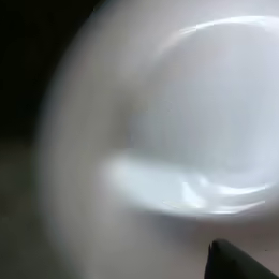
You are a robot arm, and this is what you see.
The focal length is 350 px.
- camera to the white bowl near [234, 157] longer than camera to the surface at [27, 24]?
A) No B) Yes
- B
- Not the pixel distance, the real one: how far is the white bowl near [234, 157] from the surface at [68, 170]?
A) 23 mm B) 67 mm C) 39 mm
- B
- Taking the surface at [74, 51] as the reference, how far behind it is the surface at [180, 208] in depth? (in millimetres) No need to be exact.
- 22 mm
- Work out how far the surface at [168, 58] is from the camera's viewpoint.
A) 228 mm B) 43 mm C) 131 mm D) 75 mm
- C
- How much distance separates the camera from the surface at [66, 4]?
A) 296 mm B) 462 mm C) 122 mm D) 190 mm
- C
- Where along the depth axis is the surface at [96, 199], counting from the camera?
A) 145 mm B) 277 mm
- A
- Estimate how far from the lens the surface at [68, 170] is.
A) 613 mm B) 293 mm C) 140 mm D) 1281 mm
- C
